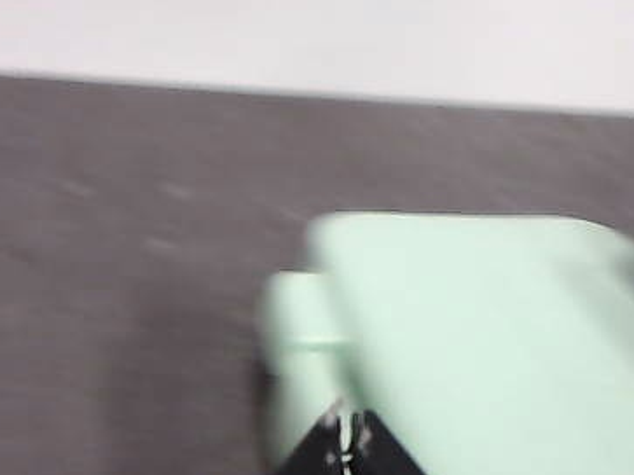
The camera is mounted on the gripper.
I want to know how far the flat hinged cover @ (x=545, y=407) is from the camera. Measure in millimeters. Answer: Its depth is about 269 mm.
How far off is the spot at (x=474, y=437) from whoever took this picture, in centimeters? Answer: 25 cm or so.
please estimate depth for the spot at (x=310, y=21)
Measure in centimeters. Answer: I'd estimate 71 cm.
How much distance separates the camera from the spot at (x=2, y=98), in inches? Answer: The depth is 25 in.
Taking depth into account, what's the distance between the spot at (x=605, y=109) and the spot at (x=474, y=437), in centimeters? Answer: Looks like 66 cm.
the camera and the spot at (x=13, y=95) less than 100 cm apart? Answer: Yes
